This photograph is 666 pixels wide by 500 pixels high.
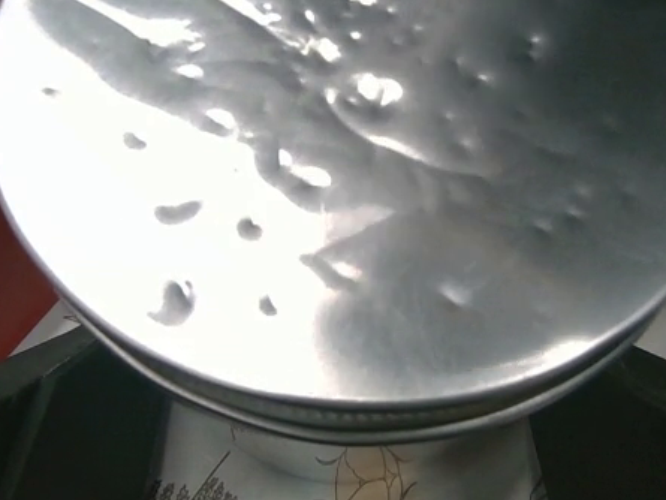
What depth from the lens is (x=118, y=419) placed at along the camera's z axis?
4.33 inches

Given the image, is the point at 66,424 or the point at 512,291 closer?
the point at 512,291

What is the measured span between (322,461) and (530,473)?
0.162 ft

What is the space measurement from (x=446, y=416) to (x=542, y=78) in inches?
1.45

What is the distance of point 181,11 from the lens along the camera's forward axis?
0.066m

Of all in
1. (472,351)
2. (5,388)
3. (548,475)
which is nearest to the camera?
(472,351)

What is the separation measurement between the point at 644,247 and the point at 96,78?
5.7 centimetres

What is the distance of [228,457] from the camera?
14.0 centimetres

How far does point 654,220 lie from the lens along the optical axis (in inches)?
2.14

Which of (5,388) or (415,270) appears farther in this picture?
(5,388)

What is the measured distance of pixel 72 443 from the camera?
0.302ft

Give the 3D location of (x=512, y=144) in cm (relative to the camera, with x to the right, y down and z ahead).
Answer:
(1.8, -1.1, 5.9)

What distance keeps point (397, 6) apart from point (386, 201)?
1.02 inches

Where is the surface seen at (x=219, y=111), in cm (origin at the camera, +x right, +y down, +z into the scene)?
(-1.2, -1.4, 6.1)

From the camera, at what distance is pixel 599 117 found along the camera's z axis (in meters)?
0.060

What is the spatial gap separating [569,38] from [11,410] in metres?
0.082

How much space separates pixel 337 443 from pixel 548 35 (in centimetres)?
5.0

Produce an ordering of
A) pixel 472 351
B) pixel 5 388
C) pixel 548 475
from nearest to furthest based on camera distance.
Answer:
pixel 472 351, pixel 5 388, pixel 548 475

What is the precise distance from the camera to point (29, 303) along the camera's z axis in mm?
146

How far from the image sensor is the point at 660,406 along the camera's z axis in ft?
0.249

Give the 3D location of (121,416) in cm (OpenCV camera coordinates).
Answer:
(-3.9, 3.1, 11.2)

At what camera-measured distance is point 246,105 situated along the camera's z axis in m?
0.061

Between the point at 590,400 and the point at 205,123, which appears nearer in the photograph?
the point at 205,123
